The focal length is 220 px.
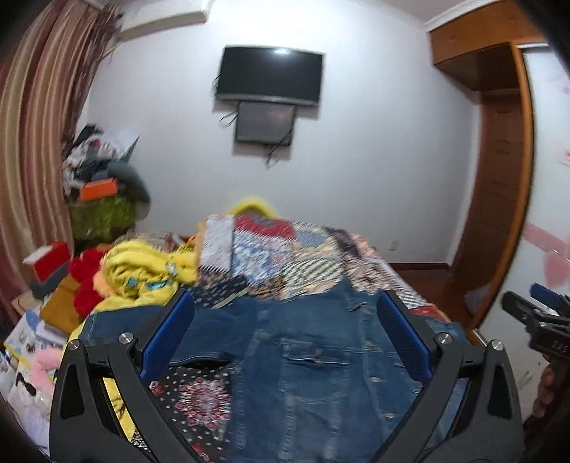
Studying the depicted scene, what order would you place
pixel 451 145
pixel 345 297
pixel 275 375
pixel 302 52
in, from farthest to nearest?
pixel 451 145 → pixel 302 52 → pixel 345 297 → pixel 275 375

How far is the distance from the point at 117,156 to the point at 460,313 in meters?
2.91

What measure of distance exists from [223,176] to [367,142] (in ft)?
3.64

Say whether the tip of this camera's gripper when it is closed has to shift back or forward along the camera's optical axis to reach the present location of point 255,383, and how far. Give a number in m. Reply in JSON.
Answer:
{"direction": "forward", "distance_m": 0.164}

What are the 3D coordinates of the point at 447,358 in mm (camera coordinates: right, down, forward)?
(60, 48, 53)

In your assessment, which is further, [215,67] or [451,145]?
[451,145]

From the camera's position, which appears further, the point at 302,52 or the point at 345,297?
the point at 302,52

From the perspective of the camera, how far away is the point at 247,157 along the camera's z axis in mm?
1479

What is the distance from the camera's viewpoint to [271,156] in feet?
4.89

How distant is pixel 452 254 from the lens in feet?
6.28

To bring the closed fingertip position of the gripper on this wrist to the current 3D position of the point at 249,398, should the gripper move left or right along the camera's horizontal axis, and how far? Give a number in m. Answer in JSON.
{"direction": "left", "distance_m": 0.057}

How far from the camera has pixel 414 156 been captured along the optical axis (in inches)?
61.62

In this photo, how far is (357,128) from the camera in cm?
146.3

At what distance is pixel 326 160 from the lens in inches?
60.43

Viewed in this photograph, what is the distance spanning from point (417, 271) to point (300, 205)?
56.96 inches

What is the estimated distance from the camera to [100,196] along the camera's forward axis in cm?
100.3

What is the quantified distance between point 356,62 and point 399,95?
0.45 metres

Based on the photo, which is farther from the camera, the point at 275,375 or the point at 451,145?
the point at 451,145

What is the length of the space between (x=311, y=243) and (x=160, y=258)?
1.748 ft

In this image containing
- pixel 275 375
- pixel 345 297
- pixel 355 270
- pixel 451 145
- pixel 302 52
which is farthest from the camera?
pixel 451 145

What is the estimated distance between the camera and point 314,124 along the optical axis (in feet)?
4.70

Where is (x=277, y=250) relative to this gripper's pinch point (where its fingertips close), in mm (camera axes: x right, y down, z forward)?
(-30, 40, 647)

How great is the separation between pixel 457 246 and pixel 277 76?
2378mm

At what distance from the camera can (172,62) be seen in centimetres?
114.3

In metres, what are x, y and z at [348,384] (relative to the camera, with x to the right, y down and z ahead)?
(0.106, 0.262, 0.289)

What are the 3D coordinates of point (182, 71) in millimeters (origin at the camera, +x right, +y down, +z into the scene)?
(-772, -1188, 1186)

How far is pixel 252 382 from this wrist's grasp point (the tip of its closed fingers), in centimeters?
28.1
